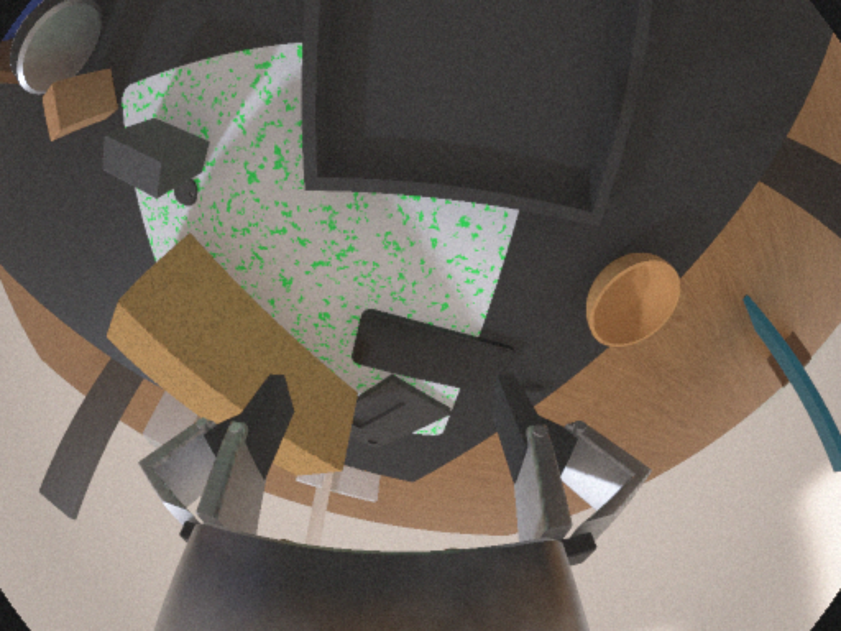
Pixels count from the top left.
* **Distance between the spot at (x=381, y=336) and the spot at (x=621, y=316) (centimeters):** 21.4
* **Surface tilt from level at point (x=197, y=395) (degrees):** 0
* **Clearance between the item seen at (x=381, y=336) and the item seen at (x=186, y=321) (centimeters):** 3.7
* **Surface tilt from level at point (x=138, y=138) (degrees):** 90
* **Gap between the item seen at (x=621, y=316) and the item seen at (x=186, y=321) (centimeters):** 24.3
